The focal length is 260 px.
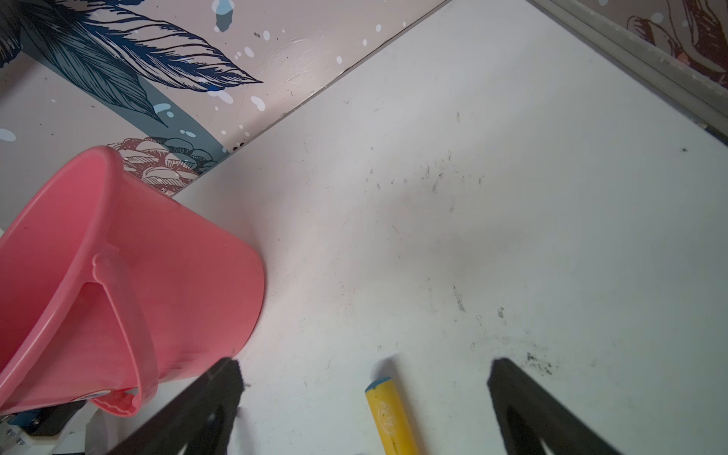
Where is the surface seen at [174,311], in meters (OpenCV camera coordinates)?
(-0.160, 0.068, 0.213)

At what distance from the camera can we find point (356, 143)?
35.3cm

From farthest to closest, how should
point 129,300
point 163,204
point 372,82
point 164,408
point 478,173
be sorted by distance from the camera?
point 372,82 → point 478,173 → point 163,204 → point 129,300 → point 164,408

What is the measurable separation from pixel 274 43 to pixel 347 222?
1.050 feet

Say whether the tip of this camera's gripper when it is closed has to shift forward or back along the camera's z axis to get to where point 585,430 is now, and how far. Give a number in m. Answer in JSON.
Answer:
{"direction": "back", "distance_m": 0.033}

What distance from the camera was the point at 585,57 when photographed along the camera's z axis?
26.0 centimetres

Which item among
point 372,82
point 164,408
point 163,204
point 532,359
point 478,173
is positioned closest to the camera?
point 164,408

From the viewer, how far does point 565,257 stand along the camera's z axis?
20.6 cm

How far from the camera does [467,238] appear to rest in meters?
0.244

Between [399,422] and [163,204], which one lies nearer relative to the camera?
[399,422]

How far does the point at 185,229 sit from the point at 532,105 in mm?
360

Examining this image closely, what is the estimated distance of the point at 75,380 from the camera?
0.578 feet

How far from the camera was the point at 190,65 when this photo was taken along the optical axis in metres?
0.410

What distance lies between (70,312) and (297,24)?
43.5cm

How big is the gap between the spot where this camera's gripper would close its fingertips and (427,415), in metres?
0.154

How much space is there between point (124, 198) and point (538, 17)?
454mm

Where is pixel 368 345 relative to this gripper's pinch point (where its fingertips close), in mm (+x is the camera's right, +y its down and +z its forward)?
(3, 57, 150)

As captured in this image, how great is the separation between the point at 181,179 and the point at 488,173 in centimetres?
59.4

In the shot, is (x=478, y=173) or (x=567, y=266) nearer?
(x=567, y=266)

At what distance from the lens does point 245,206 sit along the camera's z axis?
40.4cm

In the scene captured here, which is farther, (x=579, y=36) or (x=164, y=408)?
(x=579, y=36)

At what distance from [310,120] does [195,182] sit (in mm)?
269

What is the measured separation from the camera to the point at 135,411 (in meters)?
0.211

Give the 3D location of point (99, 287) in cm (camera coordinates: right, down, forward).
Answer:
(-17.2, 3.8, 16.4)

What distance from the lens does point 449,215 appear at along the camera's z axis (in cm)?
25.9

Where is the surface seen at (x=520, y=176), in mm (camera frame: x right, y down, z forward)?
(149, -43, 244)

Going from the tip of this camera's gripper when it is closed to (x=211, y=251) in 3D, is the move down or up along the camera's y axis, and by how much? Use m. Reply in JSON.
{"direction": "up", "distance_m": 0.025}
